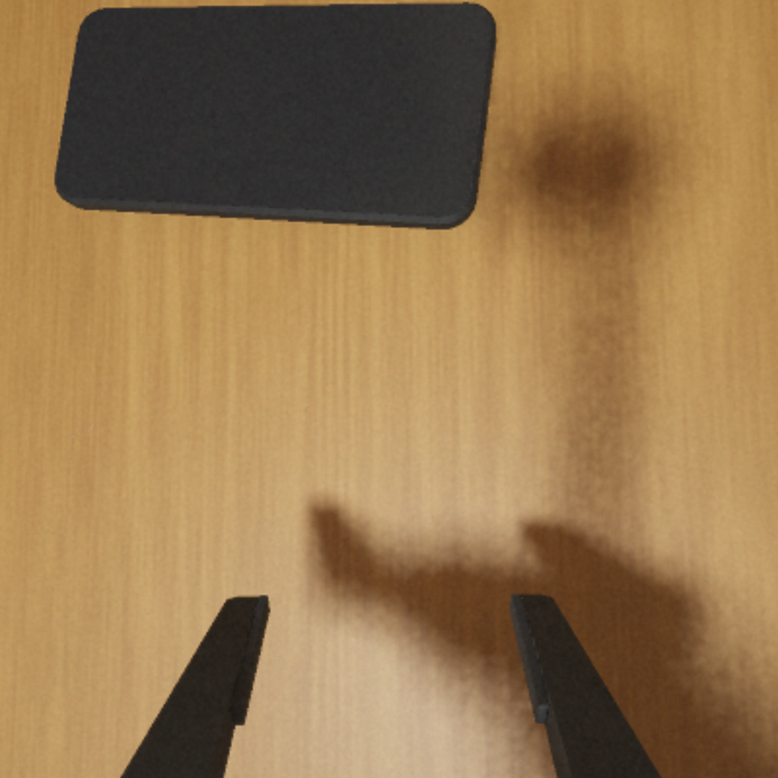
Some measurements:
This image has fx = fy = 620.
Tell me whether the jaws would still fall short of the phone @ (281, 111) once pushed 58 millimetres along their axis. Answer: yes
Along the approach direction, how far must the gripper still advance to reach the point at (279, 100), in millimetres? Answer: roughly 129 millimetres
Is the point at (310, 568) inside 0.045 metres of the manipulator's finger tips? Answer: no
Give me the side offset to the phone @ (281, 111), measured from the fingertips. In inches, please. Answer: left by 1.5 inches
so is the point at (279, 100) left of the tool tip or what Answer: yes
